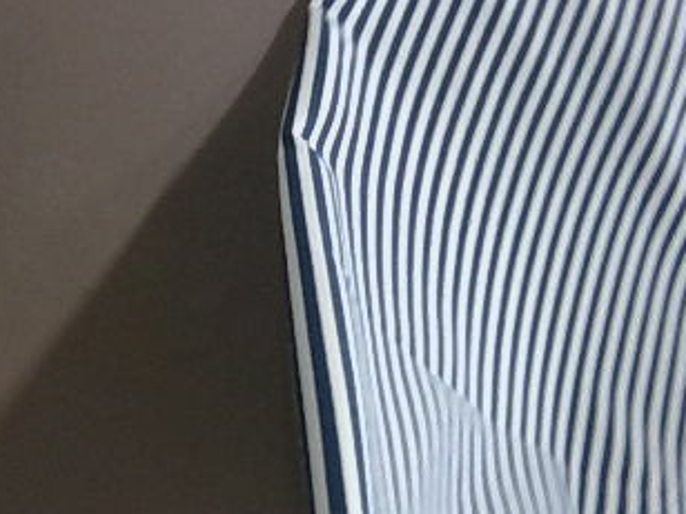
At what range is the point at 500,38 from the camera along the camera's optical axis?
0.313 m

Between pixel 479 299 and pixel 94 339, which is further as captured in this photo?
pixel 479 299

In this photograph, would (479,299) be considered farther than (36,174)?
Yes

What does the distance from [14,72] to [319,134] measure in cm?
8.4

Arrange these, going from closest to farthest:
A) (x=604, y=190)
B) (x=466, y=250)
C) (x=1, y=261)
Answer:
(x=1, y=261), (x=466, y=250), (x=604, y=190)

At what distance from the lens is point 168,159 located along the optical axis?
278mm

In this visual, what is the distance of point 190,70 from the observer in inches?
11.06

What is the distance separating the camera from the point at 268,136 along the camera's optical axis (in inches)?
11.29

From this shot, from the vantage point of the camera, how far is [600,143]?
327mm

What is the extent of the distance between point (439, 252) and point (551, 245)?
40mm

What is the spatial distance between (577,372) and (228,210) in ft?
0.397

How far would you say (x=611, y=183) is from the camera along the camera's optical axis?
32.9cm

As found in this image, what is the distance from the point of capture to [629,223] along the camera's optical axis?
0.332 metres

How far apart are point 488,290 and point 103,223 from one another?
114 millimetres

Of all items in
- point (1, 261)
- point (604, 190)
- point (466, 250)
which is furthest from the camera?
point (604, 190)

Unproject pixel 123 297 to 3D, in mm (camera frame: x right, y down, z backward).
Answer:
(-58, 11, -273)

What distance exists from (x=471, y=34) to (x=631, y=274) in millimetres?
92

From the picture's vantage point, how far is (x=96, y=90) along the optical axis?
27.3cm

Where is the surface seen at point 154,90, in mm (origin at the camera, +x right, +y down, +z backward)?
(-51, -45, -278)

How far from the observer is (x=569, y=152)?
0.323 m

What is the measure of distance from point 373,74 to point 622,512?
15.5cm

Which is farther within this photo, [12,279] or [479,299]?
[479,299]

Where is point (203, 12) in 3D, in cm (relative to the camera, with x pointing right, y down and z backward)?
(-3.8, -6.7, -28.3)
